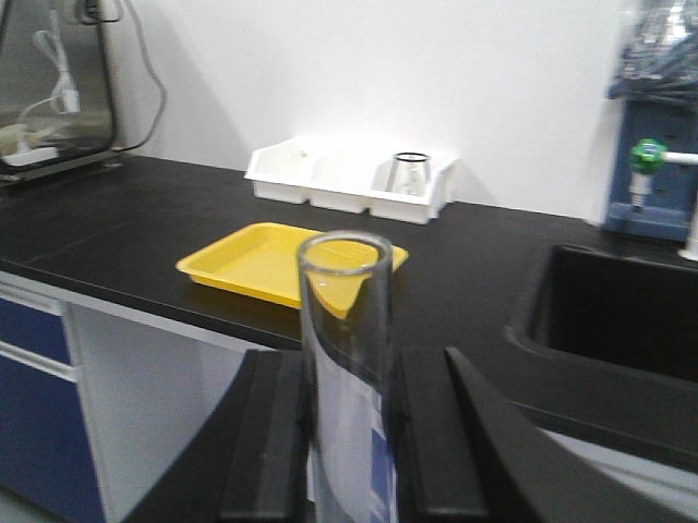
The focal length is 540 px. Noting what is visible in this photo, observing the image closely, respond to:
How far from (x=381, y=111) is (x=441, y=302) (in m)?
0.669

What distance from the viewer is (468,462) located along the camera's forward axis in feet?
0.288

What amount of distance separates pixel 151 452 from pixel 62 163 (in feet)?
2.591

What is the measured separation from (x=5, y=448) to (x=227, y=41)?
3.825 ft

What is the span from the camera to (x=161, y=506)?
74mm

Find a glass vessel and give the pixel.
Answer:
[411, 173]

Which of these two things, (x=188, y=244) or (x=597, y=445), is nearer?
(x=597, y=445)

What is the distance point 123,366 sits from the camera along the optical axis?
115.0 cm

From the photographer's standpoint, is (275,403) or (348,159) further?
(348,159)

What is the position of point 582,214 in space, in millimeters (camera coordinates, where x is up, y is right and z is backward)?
(71, 535, -1242)

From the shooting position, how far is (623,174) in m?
1.154

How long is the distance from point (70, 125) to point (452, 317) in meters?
1.226

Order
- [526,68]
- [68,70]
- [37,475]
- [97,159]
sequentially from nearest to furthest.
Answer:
[526,68], [37,475], [68,70], [97,159]

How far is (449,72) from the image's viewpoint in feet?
4.133

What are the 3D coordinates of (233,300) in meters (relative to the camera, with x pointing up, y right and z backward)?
(-0.086, -0.180, -0.842)

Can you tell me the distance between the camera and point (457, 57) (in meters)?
1.242

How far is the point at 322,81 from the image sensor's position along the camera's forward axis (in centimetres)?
139.9

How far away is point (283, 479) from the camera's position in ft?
0.270
